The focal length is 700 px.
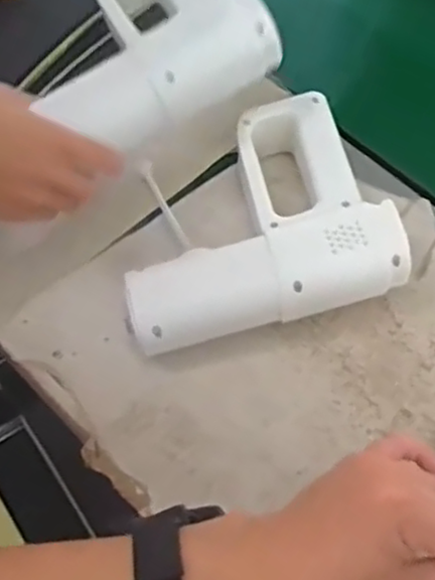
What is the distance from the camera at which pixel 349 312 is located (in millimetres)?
541

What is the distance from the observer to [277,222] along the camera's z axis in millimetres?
534

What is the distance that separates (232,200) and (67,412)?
226 mm

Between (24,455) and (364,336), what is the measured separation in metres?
0.864

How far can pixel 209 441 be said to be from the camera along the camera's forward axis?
50.3 cm

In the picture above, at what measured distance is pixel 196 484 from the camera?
48.7 centimetres

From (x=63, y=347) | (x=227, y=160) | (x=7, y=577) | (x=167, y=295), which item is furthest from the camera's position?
(x=227, y=160)

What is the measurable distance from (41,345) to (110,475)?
0.114 metres

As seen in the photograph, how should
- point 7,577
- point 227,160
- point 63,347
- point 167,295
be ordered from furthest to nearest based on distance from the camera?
1. point 227,160
2. point 63,347
3. point 167,295
4. point 7,577

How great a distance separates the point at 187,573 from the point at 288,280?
223 mm

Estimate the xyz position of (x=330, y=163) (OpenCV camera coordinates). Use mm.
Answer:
(91, -101, 550)

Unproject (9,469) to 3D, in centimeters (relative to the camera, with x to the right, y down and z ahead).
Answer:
(-35.2, 30.7, 122.4)

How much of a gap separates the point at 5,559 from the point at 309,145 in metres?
0.373

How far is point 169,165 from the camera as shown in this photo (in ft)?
2.016

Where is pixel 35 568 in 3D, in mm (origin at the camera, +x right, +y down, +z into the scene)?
(-89, 137, 352)

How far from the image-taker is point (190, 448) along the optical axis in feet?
1.638

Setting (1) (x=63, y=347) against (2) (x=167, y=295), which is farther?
(1) (x=63, y=347)

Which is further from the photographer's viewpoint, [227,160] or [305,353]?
[227,160]

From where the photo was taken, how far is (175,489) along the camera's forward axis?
1.586 ft

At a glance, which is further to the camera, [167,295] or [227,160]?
[227,160]

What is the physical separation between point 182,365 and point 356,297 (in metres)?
0.141

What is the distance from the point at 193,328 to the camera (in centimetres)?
50.2

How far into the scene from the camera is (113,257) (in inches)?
23.02
